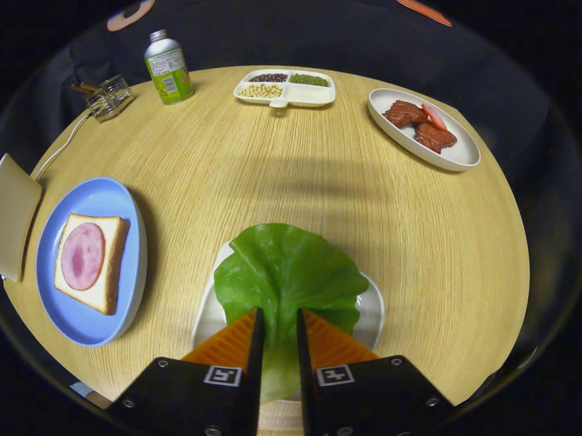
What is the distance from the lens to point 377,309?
5.90 inches

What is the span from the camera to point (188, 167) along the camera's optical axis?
22.3 centimetres

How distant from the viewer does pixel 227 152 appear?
23.4 cm

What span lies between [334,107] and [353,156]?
0.404 ft

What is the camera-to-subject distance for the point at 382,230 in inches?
7.75

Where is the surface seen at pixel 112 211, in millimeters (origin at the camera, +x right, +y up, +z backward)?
(-203, 12, -180)

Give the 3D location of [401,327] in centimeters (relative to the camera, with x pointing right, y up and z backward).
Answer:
(10.4, -11.4, -15.3)

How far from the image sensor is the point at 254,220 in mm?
196

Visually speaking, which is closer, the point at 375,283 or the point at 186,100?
the point at 375,283

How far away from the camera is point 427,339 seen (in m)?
0.145

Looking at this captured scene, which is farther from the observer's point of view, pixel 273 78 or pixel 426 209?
pixel 273 78

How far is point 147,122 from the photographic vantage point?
271 mm

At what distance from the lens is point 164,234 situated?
184 millimetres

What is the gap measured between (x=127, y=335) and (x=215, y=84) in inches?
19.06

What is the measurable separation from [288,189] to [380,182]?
105 mm

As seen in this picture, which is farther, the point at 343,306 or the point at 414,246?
the point at 414,246

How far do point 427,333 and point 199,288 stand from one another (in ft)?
0.738
